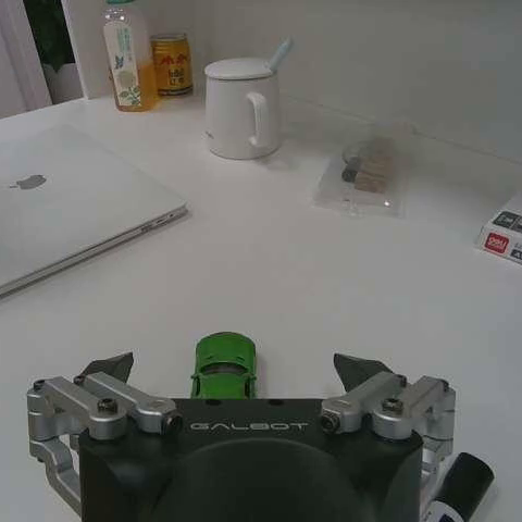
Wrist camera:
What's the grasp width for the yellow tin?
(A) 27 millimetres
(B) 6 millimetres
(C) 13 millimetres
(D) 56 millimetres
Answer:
D
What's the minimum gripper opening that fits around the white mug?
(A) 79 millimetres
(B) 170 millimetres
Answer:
A
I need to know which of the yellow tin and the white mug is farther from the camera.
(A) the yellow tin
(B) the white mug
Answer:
A
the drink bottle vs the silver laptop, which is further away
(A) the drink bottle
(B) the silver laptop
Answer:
A
